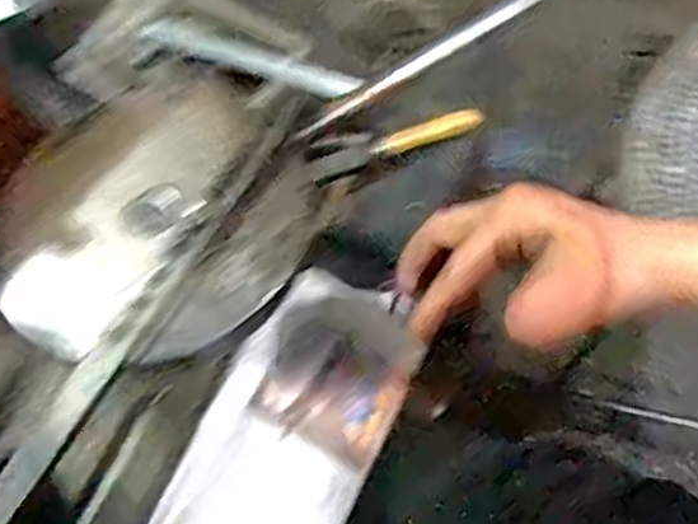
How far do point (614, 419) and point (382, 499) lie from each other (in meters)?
0.186

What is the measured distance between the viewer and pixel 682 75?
2.350 ft

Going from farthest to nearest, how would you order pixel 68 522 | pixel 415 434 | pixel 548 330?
pixel 415 434 → pixel 68 522 → pixel 548 330

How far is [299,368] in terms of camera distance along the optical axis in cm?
57.7

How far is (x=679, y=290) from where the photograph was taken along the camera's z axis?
33.5 cm

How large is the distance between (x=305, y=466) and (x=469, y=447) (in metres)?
0.129

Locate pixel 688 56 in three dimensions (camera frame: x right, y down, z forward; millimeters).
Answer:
(315, -191, 719)

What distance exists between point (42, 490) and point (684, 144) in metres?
0.572

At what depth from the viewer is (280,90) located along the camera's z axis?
0.641m

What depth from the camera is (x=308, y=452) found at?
582 mm

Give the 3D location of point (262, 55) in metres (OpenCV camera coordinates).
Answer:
(-0.070, -0.169, 0.667)

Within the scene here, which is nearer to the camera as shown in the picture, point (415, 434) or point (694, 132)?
point (415, 434)

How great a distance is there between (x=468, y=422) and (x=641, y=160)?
0.284m

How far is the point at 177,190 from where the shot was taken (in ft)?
1.752

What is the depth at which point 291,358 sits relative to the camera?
0.580 meters

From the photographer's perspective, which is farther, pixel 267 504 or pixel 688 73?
pixel 688 73

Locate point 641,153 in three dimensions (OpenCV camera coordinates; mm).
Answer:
(262, -97, 701)

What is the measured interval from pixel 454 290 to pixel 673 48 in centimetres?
48.6

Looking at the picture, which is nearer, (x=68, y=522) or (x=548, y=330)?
(x=548, y=330)

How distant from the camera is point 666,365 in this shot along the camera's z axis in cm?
54.2

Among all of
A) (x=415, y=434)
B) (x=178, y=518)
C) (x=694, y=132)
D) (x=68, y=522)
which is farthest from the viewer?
(x=694, y=132)

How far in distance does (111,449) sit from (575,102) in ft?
1.623

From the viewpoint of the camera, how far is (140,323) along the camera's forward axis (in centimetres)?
48.8
